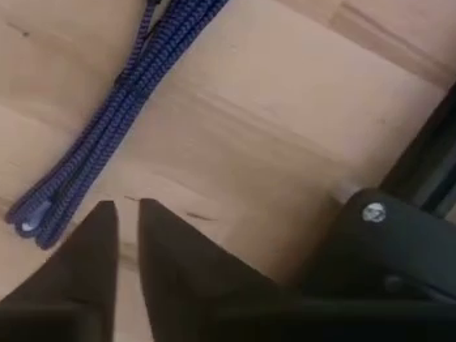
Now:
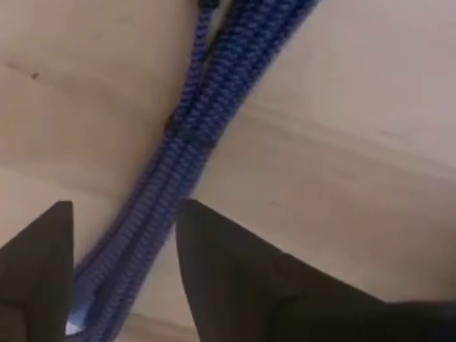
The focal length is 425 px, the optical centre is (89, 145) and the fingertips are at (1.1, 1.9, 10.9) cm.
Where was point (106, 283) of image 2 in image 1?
[57, 193]
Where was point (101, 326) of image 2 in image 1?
[51, 224]
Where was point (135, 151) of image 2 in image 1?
[90, 98]
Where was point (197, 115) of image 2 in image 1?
[138, 74]
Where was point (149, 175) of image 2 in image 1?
[100, 115]
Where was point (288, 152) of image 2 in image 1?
[197, 111]
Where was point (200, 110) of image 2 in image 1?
[140, 71]
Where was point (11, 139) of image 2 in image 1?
[0, 78]
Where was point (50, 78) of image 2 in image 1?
[37, 38]
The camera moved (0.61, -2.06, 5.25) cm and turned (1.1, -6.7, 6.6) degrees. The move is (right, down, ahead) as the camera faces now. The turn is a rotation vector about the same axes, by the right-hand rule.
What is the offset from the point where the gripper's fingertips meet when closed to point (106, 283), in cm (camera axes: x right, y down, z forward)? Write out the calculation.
Match in image 1: (57, 193)
Lens distortion: small
With the camera's turn undone = (57, 193) rotated by (-1.1, 6.7, -6.6) degrees = (113, 202)
Disparity in y = 202 - 283 = -81 px
Pixels from centre = 202 - 145 = 57 px
Depth = (focal length * move down - pixels from centre * move ahead) / disparity = (425 * (-2.06) - 57 * 5.25) / (-81) = (-875.5 - 299.25) / (-81) = -1174.75 / (-81) = 14.5 cm
Right of the camera = (x - centre x) * depth / focal length = (106 - 89) * 14.5 / 425 = 0.6 cm
Down from the camera = (y - centre y) * depth / focal length = (283 - 145) * 14.5 / 425 = 4.7 cm
From the fingertips = (right, down, depth) - fingertips = (0.6, 4.7, 14.5) - (1.1, 1.9, 10.9) = (-0.5, 2.8, 3.6) cm
Would closing now pinch that exact spot? no
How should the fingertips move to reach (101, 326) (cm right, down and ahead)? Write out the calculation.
Match in image 1: (51, 224)
Lens distortion: small
With the camera's turn undone = (51, 224) rotated by (-1.1, 6.7, -6.6) degrees = (110, 233)
Disparity in y = 233 - 326 = -93 px
Pixels from centre = 233 - 145 = 88 px
Depth = (focal length * move down - pixels from centre * move ahead) / disparity = (425 * (-2.06) - 88 * 5.25) / (-93) = (-875.5 - 462) / (-93) = -1337.5 / (-93) = 14.4 cm
Right of the camera = (x - centre x) * depth / focal length = (101 - 89) * 14.4 / 425 = 0.4 cm
Down from the camera = (y - centre y) * depth / focal length = (326 - 145) * 14.4 / 425 = 6.1 cm
From the fingertips = (right, down, depth) - fingertips = (0.4, 6.1, 14.4) - (1.1, 1.9, 10.9) = (-0.7, 4.2, 3.5) cm
Would closing now pinch that exact spot? no
